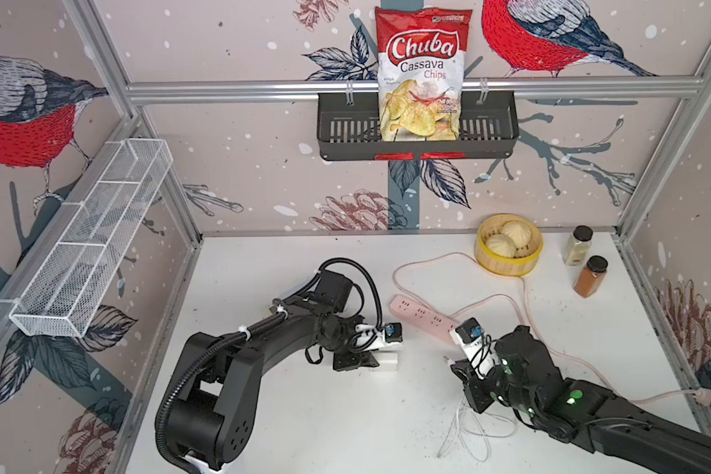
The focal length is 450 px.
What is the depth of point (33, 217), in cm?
73.7
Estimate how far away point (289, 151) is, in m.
1.102
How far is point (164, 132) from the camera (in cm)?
105.0
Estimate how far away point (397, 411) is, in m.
0.924
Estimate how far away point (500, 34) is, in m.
0.906
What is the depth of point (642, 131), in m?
1.079
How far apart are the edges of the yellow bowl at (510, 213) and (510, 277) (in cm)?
17.8
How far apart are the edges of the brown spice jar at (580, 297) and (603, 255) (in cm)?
11.0
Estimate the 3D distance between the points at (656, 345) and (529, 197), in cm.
47.6
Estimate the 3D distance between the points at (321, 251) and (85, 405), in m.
0.631
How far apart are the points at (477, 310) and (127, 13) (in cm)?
93.3
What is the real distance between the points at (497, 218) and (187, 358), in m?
0.893
